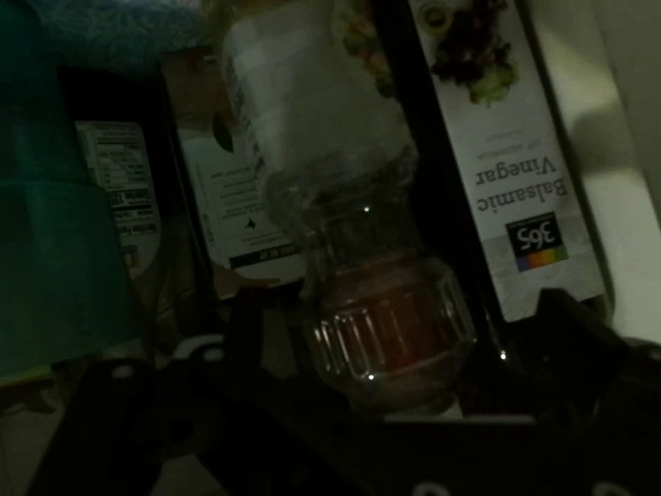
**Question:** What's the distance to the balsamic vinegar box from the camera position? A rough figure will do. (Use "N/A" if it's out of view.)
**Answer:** 21 centimeters

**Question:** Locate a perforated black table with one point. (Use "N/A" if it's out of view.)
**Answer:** N/A

